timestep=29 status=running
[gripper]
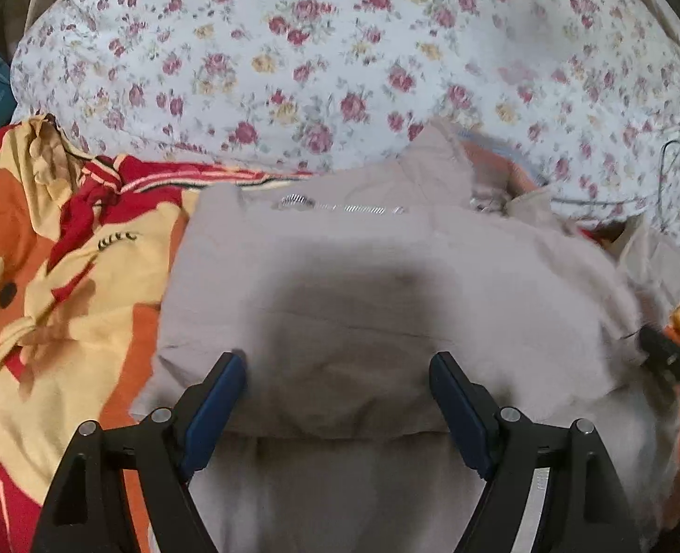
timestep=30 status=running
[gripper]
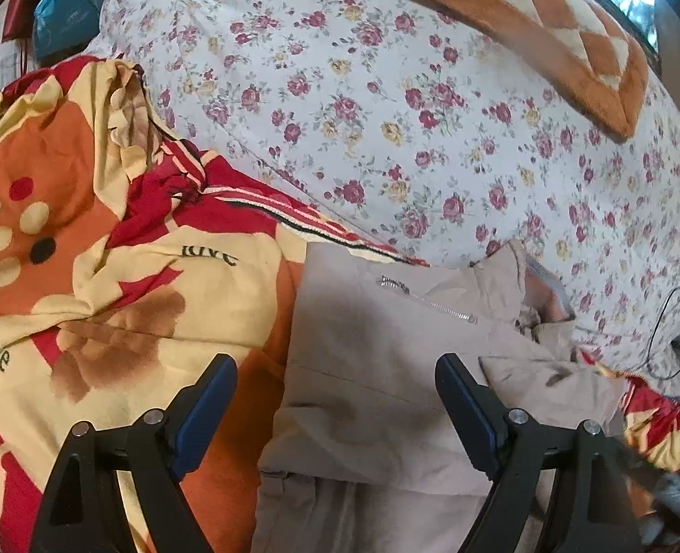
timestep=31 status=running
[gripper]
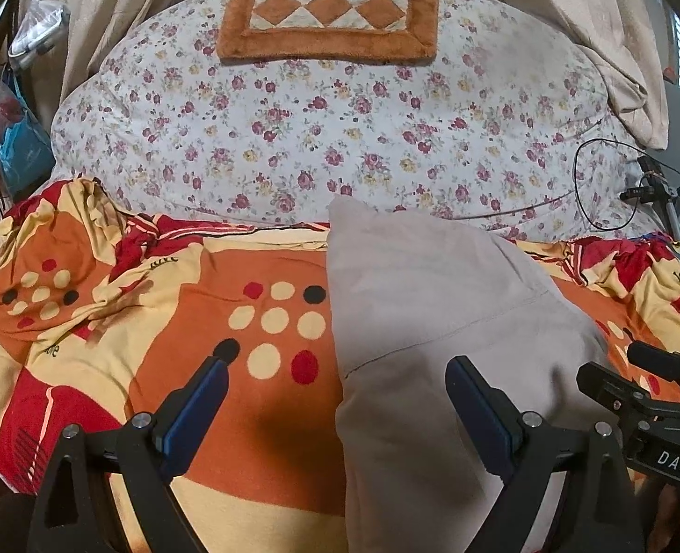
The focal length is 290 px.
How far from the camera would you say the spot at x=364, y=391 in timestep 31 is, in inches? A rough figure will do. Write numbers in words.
Six inches
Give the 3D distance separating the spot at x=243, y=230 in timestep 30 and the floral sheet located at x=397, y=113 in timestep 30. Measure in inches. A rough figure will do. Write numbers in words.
Eight inches
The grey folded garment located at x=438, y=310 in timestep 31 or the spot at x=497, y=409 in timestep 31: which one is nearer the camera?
The spot at x=497, y=409 in timestep 31
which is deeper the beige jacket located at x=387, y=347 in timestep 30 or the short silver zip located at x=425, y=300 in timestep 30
The short silver zip
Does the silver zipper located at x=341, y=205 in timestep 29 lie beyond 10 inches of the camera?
No
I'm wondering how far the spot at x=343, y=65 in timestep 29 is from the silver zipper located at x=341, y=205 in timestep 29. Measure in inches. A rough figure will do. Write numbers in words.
Six inches
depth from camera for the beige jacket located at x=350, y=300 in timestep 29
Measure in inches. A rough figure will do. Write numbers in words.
Six inches
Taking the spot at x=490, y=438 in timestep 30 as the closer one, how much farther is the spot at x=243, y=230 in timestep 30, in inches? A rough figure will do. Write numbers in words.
Eight inches
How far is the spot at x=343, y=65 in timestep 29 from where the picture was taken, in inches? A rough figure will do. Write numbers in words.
Nine inches
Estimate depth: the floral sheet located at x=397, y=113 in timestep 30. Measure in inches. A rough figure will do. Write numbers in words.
Eleven inches
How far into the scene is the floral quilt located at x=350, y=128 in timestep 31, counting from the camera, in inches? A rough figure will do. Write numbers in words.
Seventeen inches
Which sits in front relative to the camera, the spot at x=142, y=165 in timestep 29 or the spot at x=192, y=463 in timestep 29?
The spot at x=192, y=463 in timestep 29
